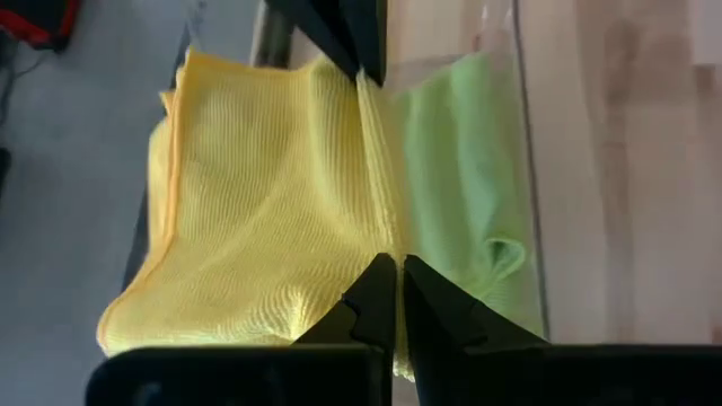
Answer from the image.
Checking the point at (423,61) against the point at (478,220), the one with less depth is the point at (478,220).
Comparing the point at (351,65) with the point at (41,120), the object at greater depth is the point at (41,120).
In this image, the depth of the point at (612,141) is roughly 21.5 cm.
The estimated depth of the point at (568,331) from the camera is 20.0 cm.
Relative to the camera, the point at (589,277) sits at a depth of 20.3 cm.
